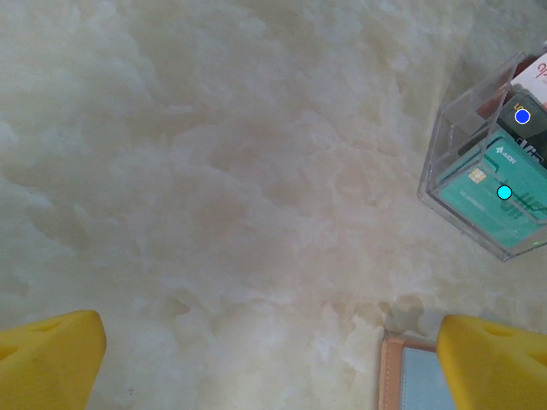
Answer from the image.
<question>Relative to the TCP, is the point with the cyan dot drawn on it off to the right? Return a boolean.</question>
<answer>true</answer>
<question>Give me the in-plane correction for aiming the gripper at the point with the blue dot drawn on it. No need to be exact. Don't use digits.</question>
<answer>right one hundred eighty-one millimetres, up twenty-seven millimetres</answer>
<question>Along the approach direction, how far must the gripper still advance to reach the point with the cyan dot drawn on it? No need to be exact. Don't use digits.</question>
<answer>one hundred sixty millimetres</answer>
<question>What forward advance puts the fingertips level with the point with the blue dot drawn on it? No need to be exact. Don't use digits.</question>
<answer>one hundred seventy-six millimetres</answer>
